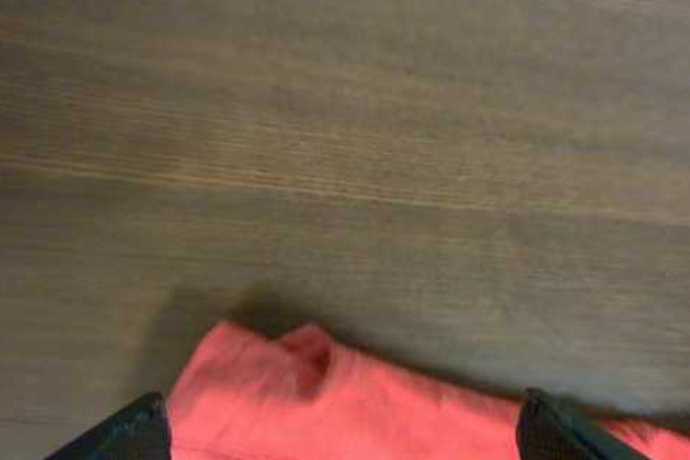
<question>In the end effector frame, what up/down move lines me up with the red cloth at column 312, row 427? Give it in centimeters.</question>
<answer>7.3 down</answer>
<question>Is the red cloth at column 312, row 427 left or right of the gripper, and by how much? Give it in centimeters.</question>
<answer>1.3 to the left</answer>
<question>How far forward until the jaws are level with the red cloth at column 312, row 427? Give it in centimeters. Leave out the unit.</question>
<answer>6.5</answer>
